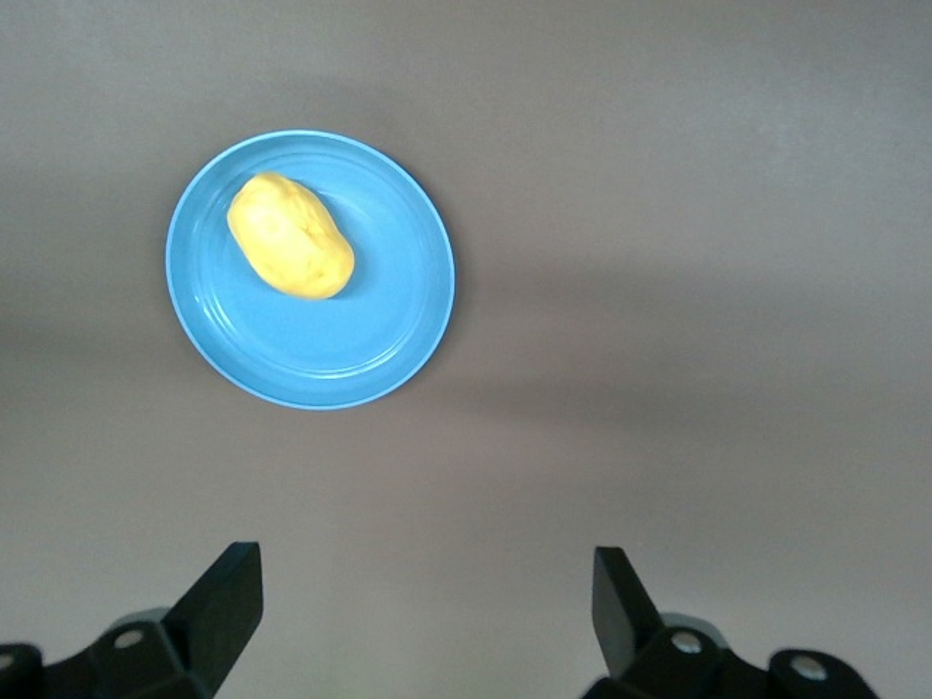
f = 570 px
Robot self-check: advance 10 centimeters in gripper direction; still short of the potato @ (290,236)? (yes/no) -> Yes
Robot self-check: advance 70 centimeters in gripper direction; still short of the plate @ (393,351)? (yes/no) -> No
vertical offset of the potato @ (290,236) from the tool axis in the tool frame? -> 11.0 centimeters up
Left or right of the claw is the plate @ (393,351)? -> Left
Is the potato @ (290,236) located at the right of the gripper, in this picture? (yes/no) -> No
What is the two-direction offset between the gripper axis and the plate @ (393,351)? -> 4.4 centimeters left, 2.9 centimeters up
